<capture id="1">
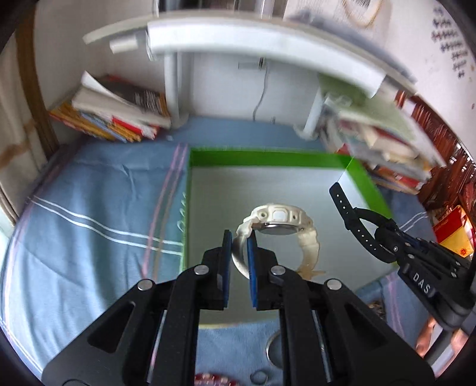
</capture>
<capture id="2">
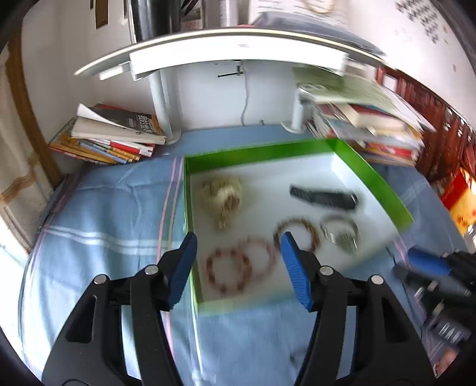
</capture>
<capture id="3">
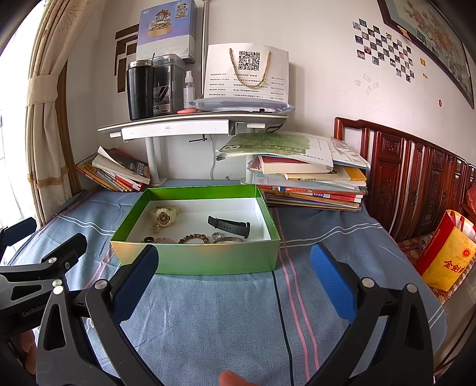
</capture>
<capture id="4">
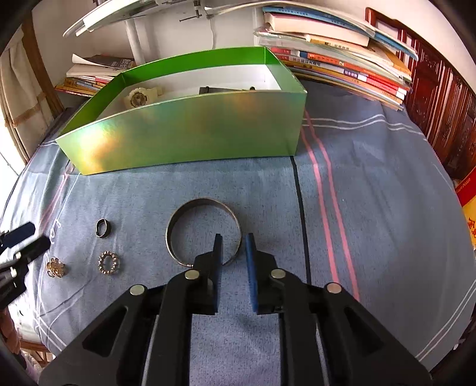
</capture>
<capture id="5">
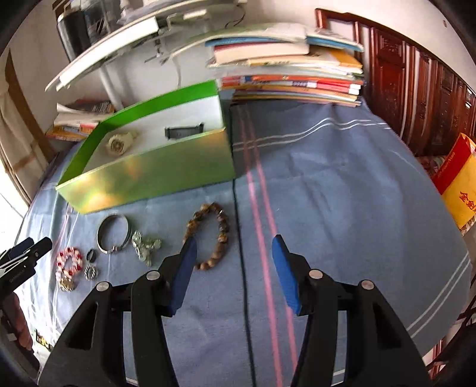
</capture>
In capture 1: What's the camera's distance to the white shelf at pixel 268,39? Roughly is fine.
12 cm

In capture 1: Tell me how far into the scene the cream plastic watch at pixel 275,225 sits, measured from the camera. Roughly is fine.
12 cm

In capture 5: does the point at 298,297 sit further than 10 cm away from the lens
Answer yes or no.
no

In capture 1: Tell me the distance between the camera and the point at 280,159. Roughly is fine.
26 cm

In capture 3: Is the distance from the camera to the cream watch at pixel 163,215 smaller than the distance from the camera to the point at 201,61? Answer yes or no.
yes

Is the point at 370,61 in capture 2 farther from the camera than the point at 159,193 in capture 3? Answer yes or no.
no

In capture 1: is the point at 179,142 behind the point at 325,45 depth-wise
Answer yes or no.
yes

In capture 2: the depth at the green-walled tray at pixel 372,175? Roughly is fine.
23 cm

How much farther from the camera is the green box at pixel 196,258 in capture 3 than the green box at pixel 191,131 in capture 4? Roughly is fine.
11 cm

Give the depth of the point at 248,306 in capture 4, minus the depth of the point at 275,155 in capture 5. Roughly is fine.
-13 cm

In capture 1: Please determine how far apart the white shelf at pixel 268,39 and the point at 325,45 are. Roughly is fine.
5 cm

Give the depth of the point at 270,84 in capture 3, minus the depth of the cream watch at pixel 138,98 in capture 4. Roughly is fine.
20 cm

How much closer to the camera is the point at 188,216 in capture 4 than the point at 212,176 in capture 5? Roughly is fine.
7 cm

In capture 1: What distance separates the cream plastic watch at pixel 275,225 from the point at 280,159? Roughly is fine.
16 cm

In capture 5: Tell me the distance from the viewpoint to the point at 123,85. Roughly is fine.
47 cm

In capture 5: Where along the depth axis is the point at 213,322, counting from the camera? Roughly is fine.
13 cm

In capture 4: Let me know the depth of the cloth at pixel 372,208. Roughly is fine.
14 cm

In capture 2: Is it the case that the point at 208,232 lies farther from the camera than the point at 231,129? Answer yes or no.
no

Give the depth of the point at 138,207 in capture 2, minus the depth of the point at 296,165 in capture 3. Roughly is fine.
-11 cm

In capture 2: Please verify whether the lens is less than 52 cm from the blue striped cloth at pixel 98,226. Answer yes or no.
yes

